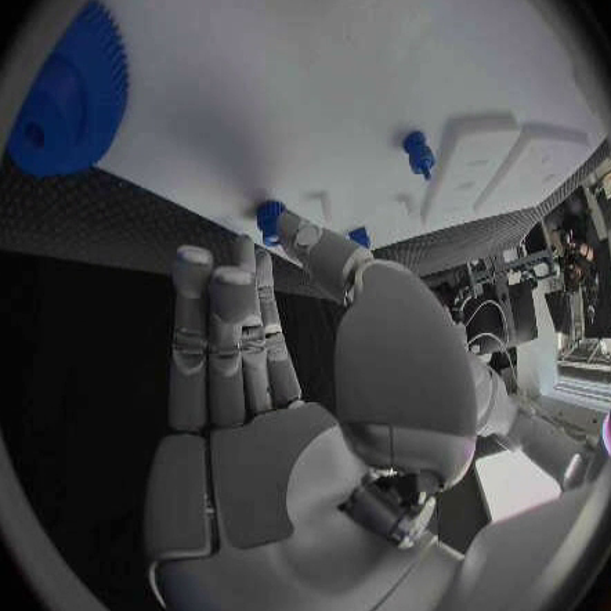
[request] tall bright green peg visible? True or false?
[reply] false
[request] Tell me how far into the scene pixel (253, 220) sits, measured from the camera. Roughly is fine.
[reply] 5 inches
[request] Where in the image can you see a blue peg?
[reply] (270, 217)
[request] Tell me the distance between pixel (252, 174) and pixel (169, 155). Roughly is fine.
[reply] 2 inches
